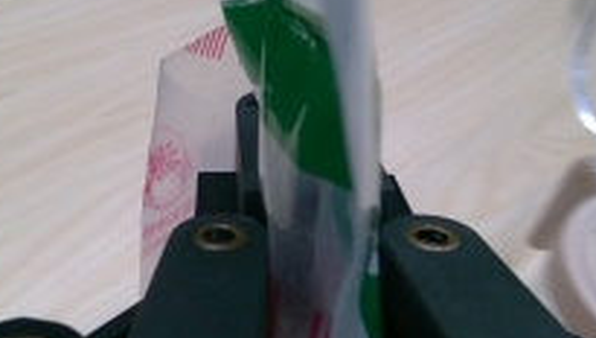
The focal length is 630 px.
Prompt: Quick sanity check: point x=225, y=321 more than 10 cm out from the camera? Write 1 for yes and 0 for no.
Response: 0

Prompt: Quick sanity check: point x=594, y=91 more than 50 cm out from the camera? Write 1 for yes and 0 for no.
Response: 0

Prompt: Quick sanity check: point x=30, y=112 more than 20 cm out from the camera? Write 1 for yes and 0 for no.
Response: 1

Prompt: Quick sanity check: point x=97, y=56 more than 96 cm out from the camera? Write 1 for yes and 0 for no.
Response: 0

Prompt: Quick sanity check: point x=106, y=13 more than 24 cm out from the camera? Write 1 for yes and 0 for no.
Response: 1

